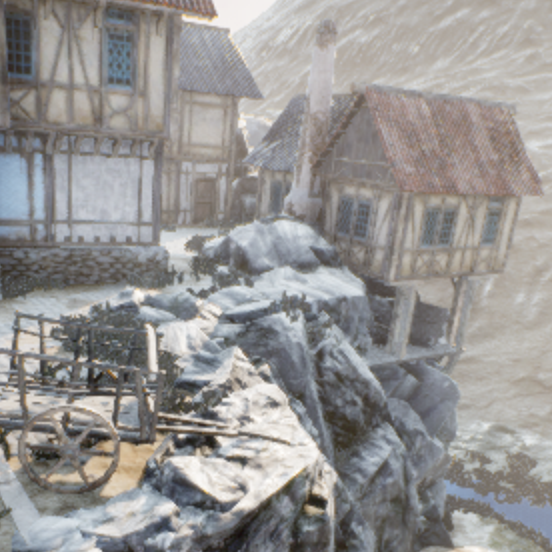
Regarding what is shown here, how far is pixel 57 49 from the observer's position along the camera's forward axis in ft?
53.3

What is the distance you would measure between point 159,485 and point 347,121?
17.9 metres

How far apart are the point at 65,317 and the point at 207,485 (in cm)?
812

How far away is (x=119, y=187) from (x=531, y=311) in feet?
112

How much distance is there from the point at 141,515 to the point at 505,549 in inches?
774

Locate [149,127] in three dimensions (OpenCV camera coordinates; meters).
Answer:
(-3.43, -3.81, 17.78)

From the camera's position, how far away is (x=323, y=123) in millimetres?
24626

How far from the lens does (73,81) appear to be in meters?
16.5

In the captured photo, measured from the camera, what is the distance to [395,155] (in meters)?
21.8

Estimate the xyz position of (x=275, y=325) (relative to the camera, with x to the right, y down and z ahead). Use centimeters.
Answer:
(-5, 123, 1513)

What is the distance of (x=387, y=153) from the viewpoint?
21725 millimetres

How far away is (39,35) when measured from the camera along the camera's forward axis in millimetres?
15941

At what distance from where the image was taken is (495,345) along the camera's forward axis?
41.7m

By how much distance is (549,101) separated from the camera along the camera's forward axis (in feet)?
272

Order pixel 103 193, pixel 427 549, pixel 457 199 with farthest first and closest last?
pixel 457 199 > pixel 427 549 > pixel 103 193

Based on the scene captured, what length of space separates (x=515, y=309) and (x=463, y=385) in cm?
919

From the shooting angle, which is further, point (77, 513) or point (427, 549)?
point (427, 549)

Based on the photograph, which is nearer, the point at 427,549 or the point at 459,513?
the point at 427,549

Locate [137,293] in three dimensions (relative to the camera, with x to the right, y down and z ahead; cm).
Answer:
(-328, 47, 1495)

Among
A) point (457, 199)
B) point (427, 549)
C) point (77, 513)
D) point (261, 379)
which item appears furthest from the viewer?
point (457, 199)

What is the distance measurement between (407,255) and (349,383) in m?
7.28

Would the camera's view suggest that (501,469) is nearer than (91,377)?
No

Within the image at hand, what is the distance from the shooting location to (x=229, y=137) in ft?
103
